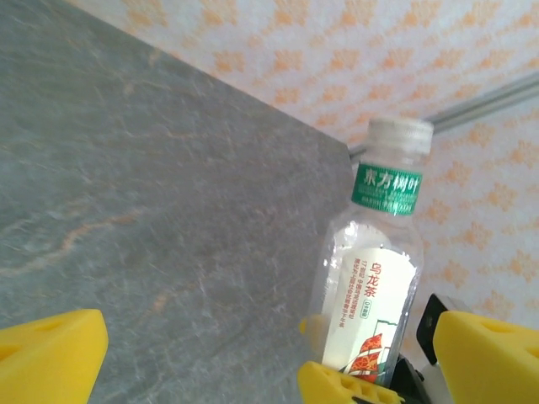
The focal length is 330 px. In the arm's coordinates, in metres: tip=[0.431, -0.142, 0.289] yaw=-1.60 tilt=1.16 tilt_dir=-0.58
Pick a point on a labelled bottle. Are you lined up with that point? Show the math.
Labelled bottle: pixel (371, 257)
Spot straight below the gripper: (3, 346)
Error right in the picture ≈ 0.111 m
Error up in the picture ≈ 0.046 m
Picture right, in the arm's axes = (cos(yaw), sin(yaw)) = (cos(-1.60), sin(-1.60)) = (-0.029, -1.000)
Picture up, in the arm's axes = (-sin(yaw), cos(yaw)) = (1.000, -0.029)
Move = error right × picture right + error up × picture up = 0.111 × (-0.029, -1.000) + 0.046 × (1.000, -0.029) = (0.043, -0.112) m
Goal = tip + move = (0.431, -0.142) + (0.043, -0.112) = (0.474, -0.254) m
Length of the move = √(0.043² + (-0.112)²) = 0.120 m
Lined up (within 0.02 m)? 0.120 ≥ 0.02, so no
